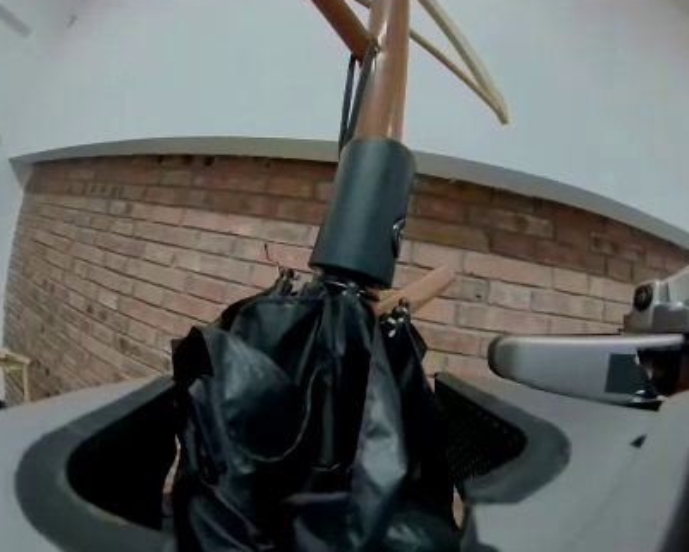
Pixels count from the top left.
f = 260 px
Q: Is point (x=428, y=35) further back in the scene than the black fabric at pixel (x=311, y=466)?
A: yes
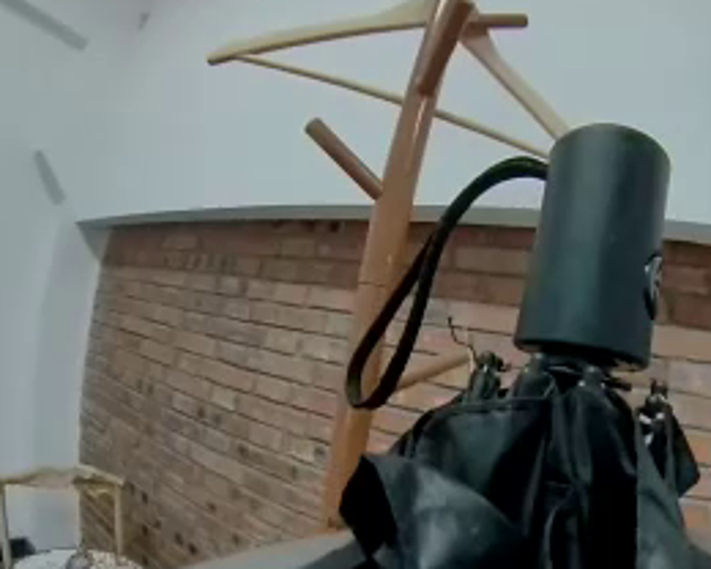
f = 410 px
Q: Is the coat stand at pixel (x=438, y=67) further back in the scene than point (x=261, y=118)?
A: no
